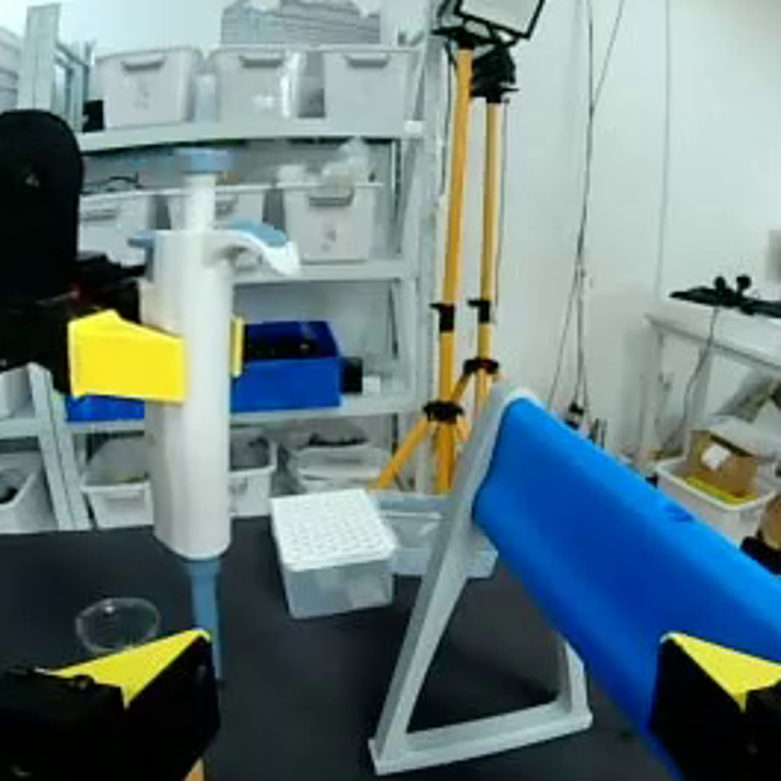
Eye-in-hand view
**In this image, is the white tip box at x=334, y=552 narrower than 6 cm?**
no

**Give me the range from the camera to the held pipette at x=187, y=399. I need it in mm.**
around 191 mm

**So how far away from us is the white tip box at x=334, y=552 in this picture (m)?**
around 0.550 m

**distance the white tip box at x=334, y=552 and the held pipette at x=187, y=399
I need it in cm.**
around 38.0 cm

